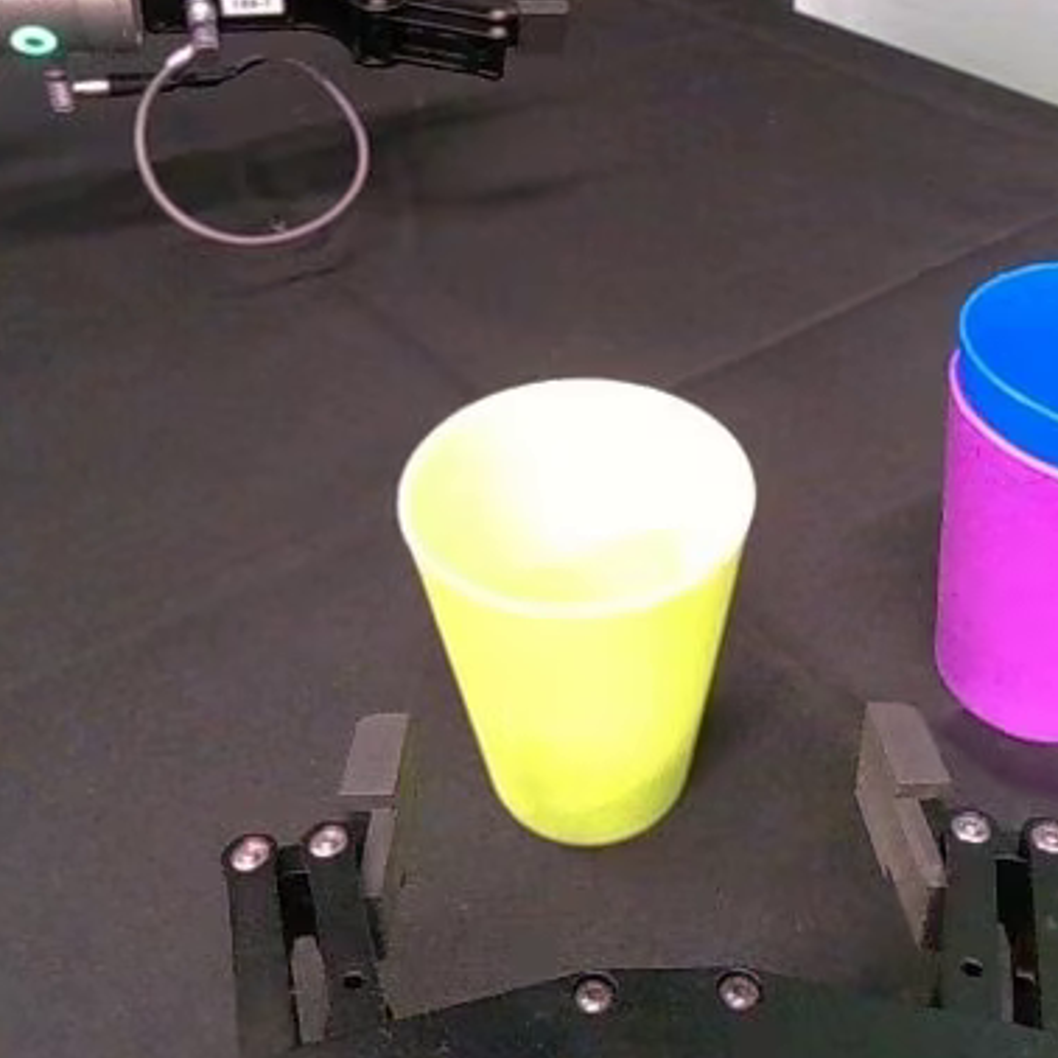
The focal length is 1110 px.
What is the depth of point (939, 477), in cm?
32.0
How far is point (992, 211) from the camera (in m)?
0.446
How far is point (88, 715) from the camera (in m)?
0.261
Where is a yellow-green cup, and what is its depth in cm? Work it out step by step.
Pixel: (572, 513)
Edges: (502, 801), (604, 382)
Size in the image = √((604 − 502)² + (801 − 382)²) = 431 px
Physical size ≈ 9.1 cm
Depth = focal length × physical size ÷ size in the image = 1110 × 9.1 ÷ 431 = 23.4 cm
